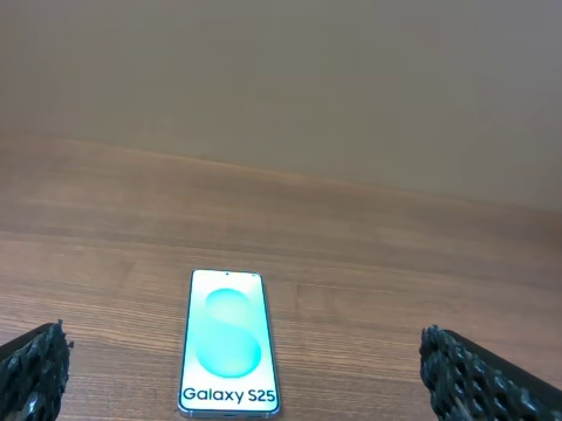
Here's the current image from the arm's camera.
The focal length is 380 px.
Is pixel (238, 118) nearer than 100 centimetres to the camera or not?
yes
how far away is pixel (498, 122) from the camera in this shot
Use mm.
620 millimetres
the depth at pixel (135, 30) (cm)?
51.6 centimetres
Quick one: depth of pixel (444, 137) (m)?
0.627 metres
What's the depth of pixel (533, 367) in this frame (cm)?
35.7 centimetres
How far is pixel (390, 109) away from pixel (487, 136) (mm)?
170 millimetres
